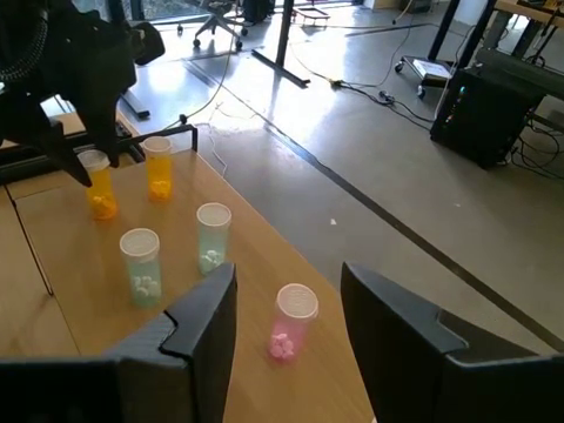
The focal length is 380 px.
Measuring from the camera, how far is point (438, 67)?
10.427 ft

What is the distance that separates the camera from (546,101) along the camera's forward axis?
8.360 feet

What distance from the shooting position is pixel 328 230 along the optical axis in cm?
179.6

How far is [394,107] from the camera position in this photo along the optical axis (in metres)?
2.88

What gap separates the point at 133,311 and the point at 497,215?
220.6 centimetres

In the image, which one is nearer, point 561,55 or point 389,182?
point 389,182

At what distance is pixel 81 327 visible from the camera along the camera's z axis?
26.6 centimetres

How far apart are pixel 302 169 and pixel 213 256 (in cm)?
184.1

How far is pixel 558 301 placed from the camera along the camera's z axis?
169.8cm

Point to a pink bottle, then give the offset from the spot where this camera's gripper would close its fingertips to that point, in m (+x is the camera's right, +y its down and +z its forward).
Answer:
[286, 317], offset (-0.002, 0.047, 0.127)

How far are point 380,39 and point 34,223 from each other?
4.28 m

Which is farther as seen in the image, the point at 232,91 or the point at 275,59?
the point at 275,59

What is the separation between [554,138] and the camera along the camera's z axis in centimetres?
260.5

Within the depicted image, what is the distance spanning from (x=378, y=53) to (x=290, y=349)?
3875 millimetres

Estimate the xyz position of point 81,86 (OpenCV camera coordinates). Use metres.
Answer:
(-0.152, -0.095, 0.278)

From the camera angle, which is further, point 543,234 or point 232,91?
point 232,91

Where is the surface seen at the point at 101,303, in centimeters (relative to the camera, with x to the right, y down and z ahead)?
(-13.8, 7.1, 28.3)

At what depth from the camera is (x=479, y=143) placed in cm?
241.3
